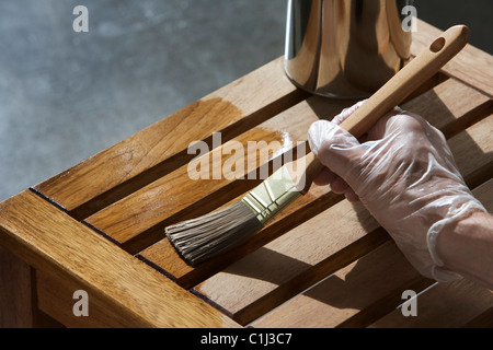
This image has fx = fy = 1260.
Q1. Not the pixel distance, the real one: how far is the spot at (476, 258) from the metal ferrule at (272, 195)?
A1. Approximately 13.4 centimeters.

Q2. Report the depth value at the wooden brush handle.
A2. Approximately 79.2 centimeters.

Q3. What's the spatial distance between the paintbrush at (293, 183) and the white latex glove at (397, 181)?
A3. Approximately 6.7 centimeters.

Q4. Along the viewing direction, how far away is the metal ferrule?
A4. Approximately 79.5 centimeters.

